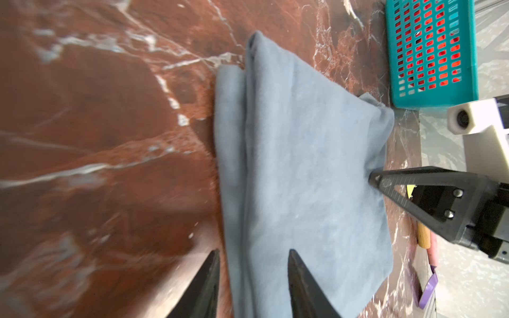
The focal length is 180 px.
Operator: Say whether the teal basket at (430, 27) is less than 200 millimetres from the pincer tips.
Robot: nope
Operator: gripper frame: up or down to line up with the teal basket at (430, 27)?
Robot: up
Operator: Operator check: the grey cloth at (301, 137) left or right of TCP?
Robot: right
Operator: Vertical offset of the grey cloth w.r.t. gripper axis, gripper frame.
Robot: 43 millimetres up
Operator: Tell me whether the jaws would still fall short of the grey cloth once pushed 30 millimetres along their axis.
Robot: yep
